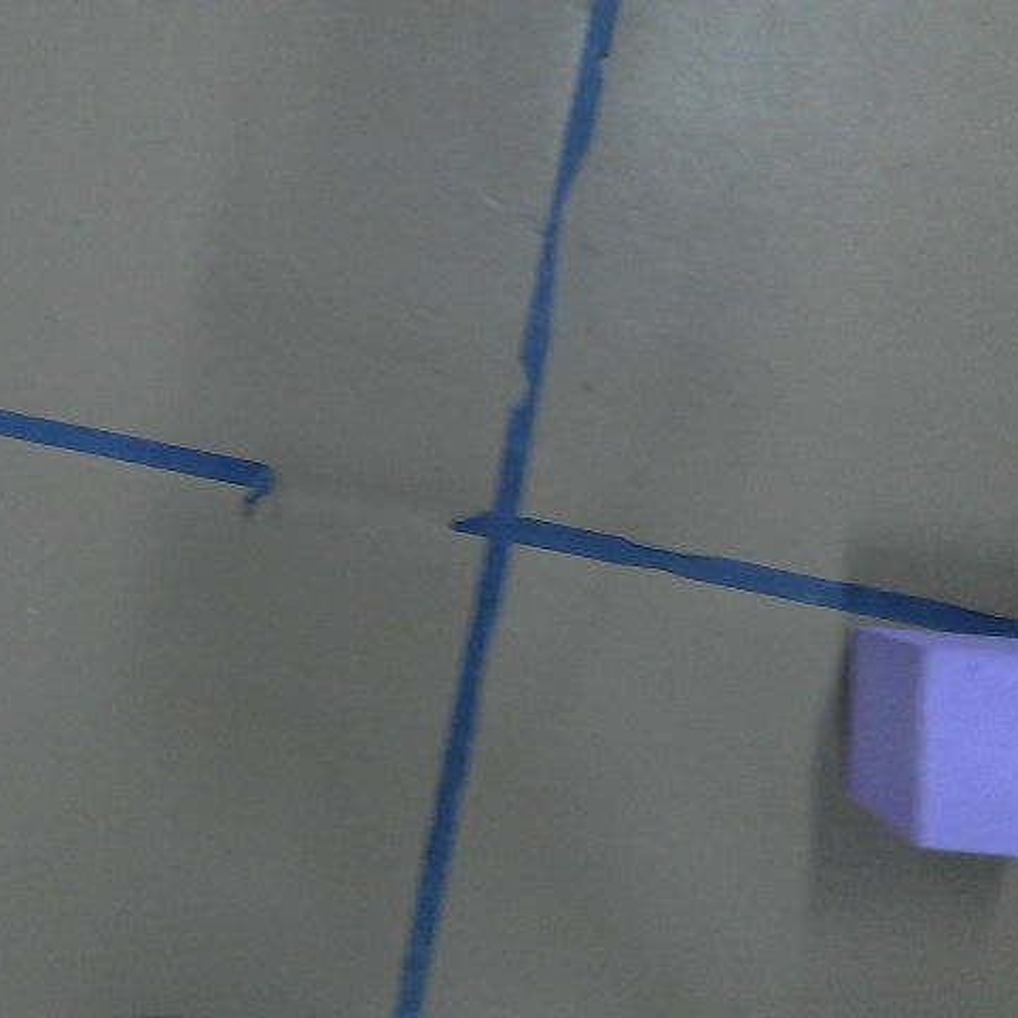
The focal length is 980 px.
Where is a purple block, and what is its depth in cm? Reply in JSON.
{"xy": [957, 715], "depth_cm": 28.6}
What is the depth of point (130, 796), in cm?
37.6
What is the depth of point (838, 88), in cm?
35.2
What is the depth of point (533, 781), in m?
0.36
